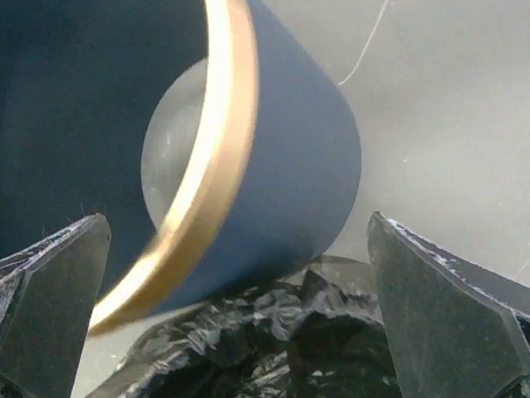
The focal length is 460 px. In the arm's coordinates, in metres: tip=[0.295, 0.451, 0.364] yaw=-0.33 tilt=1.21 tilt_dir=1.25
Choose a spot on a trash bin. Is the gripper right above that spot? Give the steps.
Trash bin: at (317, 378)
Going straight down, the gripper lands at: (243, 291)
Offset right in the picture ~ 0.054 m
Offset up in the picture ~ -0.069 m
Picture right, in the arm's axes = (cos(yaw), sin(yaw)) = (cos(-0.33), sin(-0.33)) = (0.946, -0.324)
Picture up, in the arm's axes = (-sin(yaw), cos(yaw)) = (0.324, 0.946)
Move = offset right * picture right + offset up * picture up = 0.054 * (0.946, -0.324) + (-0.069) * (0.324, 0.946) = (0.029, -0.083) m
Target = tip + move = (0.295, 0.451) + (0.029, -0.083) = (0.324, 0.368) m
Distance to move = sqrt(0.029**2 + (-0.083)**2) = 0.088 m
Lined up (within 0.02 m)? 0.088 >= 0.02, so no
